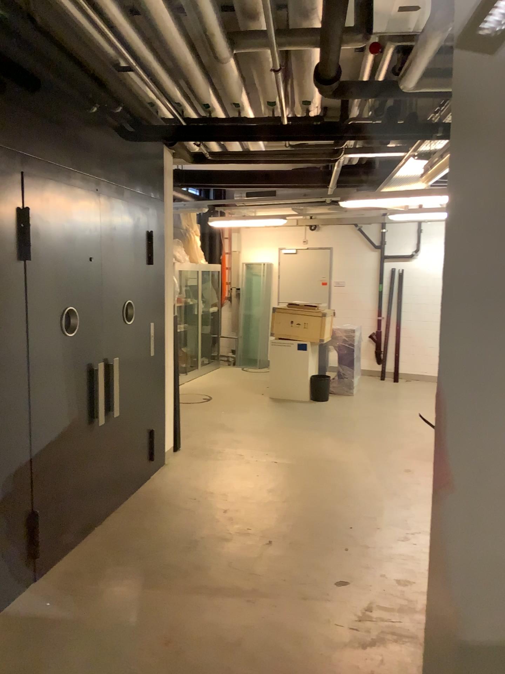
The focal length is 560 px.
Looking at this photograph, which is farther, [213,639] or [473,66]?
[473,66]

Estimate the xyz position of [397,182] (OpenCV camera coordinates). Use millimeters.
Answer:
(586, -595, 2254)

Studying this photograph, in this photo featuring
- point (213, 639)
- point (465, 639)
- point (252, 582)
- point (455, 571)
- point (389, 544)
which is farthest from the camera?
point (389, 544)

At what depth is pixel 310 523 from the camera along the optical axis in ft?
13.6

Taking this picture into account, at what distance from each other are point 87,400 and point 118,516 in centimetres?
93

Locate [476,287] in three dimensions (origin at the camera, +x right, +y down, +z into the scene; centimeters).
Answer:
(30, -6, 76)

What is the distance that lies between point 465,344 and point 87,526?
3.76m

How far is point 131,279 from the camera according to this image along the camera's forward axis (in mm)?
4676

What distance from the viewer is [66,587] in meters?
3.29

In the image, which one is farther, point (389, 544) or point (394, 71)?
point (389, 544)

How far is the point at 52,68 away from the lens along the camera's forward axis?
2.36 metres

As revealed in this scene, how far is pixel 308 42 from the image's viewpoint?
269 cm

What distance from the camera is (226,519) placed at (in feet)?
13.8

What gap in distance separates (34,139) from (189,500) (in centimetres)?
311

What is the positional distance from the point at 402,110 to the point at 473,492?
189 cm

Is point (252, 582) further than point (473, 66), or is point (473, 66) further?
point (252, 582)

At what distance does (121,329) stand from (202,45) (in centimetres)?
238

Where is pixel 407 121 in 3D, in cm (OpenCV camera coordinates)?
(62, -83, 223)

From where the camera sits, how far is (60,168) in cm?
237

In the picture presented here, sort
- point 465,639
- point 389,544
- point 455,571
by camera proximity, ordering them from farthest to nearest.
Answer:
point 389,544
point 455,571
point 465,639

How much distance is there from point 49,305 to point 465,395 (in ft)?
7.44

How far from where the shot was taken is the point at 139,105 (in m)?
2.33

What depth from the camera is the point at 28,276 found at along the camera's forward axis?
2512 millimetres
